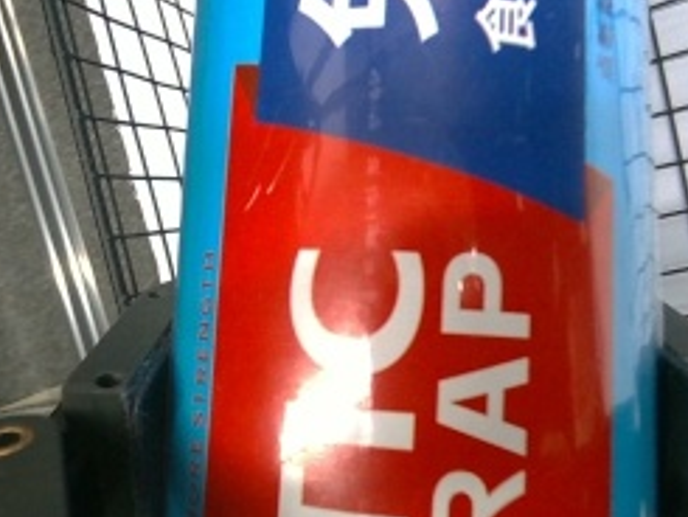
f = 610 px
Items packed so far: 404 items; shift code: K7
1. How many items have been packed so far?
404 items
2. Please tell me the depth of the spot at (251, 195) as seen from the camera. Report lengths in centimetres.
6.4 cm.
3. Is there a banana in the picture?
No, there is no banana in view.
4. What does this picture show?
A shiny blue and red package with white lettering is held between dark gripper parts, with black wire mesh behind it.
